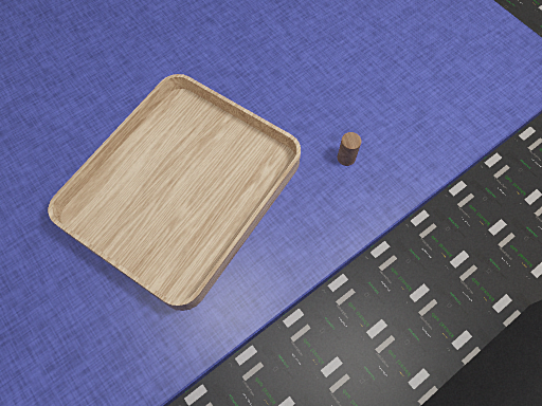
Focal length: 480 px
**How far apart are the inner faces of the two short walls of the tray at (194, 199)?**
27 cm.

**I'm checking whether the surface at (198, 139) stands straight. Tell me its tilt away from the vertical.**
90 degrees.

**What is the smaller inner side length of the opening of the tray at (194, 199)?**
23 cm.

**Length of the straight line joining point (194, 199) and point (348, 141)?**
22 cm.

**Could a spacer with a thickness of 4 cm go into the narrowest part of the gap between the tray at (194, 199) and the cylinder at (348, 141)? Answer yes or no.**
Yes.

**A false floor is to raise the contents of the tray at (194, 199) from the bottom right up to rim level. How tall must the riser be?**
3 cm.

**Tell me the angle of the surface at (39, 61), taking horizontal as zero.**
0 degrees.

